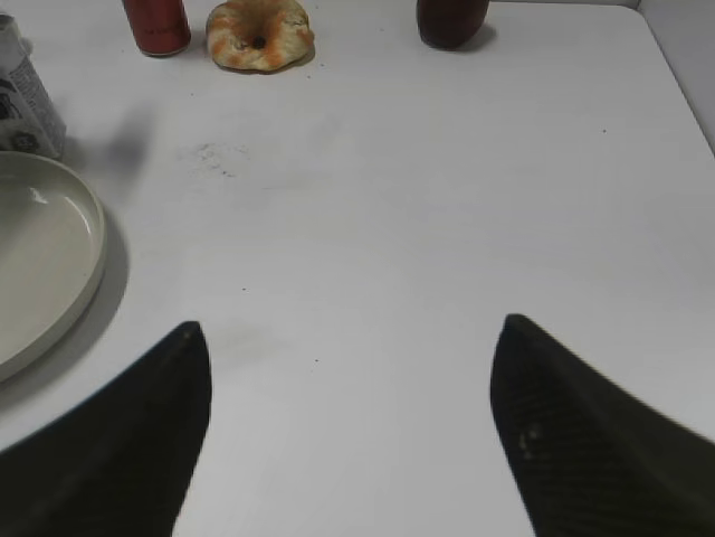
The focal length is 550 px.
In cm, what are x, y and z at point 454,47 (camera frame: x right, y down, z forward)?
(9.7, -20.7, 57.0)

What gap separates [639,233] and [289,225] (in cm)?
26.2

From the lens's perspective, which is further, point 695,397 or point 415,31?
point 415,31

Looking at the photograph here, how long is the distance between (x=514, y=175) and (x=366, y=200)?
124 mm

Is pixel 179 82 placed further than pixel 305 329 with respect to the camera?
Yes

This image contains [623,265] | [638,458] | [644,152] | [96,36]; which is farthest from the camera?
[96,36]

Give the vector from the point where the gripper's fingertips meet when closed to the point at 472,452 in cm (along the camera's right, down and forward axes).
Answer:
(6.5, 9.2, 19.5)

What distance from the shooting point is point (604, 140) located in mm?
474

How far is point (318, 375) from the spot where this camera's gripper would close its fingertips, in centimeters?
23.6

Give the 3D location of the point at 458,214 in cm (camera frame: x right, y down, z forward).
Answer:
(7.7, -2.6, 42.8)

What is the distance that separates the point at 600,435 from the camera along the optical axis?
79 mm

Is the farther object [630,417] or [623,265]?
[623,265]

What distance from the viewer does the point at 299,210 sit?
43.5cm

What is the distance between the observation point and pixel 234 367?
0.355 m

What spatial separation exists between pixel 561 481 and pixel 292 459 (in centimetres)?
25.1

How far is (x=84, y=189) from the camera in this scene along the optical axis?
0.412m

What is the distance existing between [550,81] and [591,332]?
0.912 ft

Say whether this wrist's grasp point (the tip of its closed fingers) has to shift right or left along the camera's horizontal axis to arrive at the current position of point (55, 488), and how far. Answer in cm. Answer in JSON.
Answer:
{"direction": "left", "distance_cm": 3.3}

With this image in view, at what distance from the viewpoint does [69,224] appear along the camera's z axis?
419mm

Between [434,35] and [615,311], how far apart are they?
33.5cm

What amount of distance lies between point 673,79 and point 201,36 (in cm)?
48.1

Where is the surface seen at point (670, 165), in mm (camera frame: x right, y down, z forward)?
(254, -68, 452)

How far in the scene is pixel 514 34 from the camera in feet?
1.917

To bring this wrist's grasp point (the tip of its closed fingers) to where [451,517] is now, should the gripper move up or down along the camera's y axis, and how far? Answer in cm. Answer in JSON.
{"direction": "down", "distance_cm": 11.8}

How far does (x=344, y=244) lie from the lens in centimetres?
41.2

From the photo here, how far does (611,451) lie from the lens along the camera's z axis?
0.251ft

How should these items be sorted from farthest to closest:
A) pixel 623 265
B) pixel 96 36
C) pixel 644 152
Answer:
pixel 96 36
pixel 644 152
pixel 623 265
